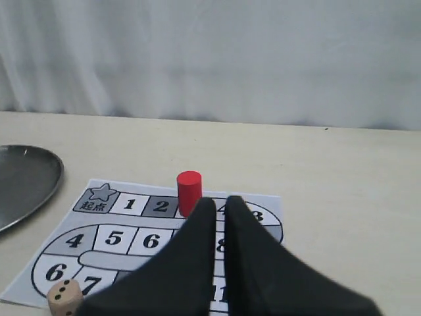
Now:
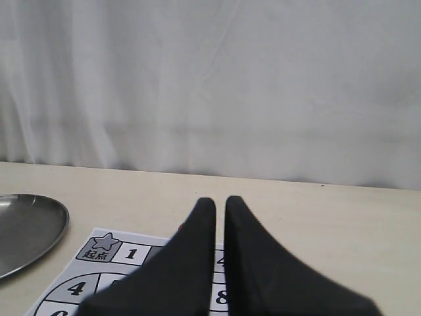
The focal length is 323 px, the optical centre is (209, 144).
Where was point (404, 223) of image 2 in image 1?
[409, 166]
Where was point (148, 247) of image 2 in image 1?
[147, 197]
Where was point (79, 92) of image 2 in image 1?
[64, 33]
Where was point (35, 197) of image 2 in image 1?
[26, 148]
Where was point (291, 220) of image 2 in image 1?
[293, 166]
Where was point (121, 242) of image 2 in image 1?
[119, 193]
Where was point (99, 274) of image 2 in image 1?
[97, 225]
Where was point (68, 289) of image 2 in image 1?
[66, 241]
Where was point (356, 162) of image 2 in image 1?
[363, 104]
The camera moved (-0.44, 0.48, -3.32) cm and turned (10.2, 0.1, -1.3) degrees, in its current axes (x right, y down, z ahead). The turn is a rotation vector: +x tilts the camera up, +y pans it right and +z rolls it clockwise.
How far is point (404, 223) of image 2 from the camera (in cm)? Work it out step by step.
Same point in image 1: (409, 166)
Lens distortion: small
Without the rotation = (409, 166) rotated by (-10.2, -0.1, 1.3) degrees = (413, 230)
Shift in x = 413 - 404 = 9 px, too small to triangulate
Estimated depth ≈ 57.3 cm
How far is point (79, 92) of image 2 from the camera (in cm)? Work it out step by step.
Same point in image 1: (64, 33)
Lens distortion: small
Without the rotation = (64, 33) rotated by (-10.2, -0.1, 1.3) degrees = (72, 91)
Shift in x = 72 - 79 = -7 px, too small to triangulate
Estimated depth ≈ 73.1 cm
